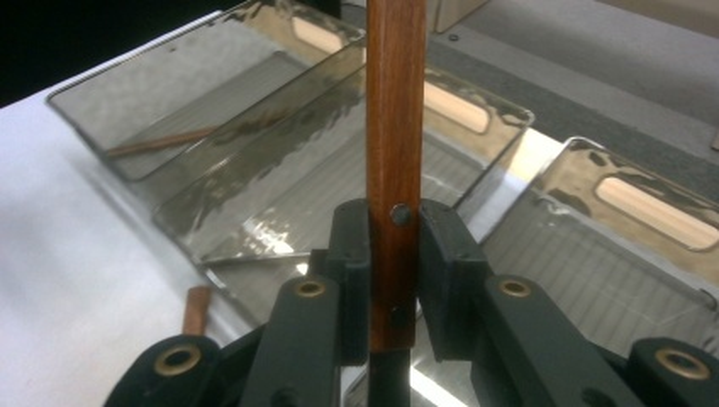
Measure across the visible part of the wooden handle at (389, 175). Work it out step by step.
Actual size ~ 1.2 cm
Edge pixels: (369, 175), (419, 176)
Apparent size = sqrt((419 - 369)**2 + (176 - 175)**2) = 50 px
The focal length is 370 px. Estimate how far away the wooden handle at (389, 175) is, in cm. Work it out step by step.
Depth = focal length * actual size / apparent size = 370 * 1.2 / 50 = 8.9 cm
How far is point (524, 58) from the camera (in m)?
1.638
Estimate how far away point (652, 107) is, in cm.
144.1
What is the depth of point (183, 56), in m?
0.394
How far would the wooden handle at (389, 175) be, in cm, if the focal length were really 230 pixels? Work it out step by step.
Depth = focal length * actual size / apparent size = 230 * 1.2 / 50 = 5.5 cm
